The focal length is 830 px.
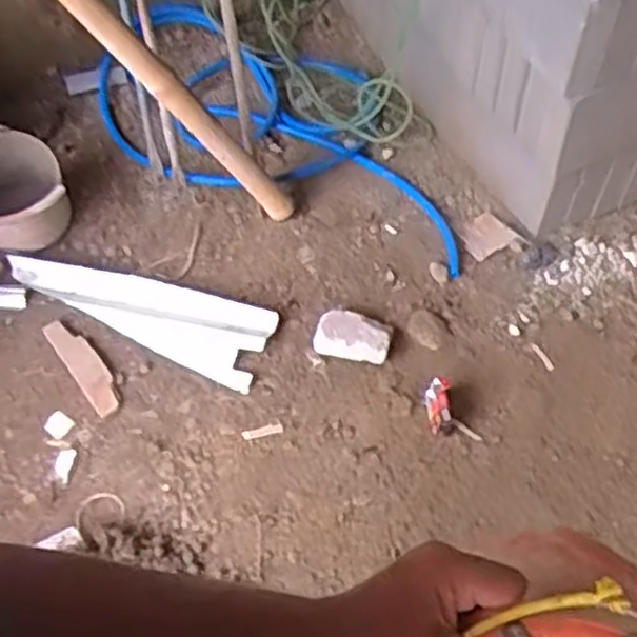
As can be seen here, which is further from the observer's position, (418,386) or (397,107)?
(397,107)

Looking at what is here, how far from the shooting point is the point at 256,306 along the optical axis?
5.486ft

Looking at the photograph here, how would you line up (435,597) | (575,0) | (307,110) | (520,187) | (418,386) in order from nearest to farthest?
(435,597) < (575,0) < (418,386) < (520,187) < (307,110)

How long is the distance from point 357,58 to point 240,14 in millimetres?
341

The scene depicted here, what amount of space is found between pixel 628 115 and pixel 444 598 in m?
1.388

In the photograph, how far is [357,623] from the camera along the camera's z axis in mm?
438

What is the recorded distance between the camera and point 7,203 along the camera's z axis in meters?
1.903

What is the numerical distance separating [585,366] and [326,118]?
2.776 feet

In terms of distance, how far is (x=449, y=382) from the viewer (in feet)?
5.055

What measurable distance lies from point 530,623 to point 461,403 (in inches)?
45.66

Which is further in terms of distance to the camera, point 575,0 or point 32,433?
point 32,433

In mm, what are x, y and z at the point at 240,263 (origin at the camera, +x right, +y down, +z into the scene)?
(-167, -117, 1797)

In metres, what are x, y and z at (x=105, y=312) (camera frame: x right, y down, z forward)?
(-0.446, -0.013, 1.765)

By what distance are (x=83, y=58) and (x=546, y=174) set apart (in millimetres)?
1138

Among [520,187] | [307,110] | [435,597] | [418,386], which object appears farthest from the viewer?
[307,110]

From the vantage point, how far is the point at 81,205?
190.8 centimetres

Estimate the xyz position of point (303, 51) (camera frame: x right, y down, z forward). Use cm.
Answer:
(-3.8, -72.1, 225.7)

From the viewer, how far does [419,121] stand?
194.4cm

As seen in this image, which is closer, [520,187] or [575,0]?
[575,0]

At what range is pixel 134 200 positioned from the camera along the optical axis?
1.891 metres

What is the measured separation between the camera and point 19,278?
182.3cm

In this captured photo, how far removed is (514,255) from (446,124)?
37.6 centimetres

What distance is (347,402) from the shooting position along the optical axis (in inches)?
62.50
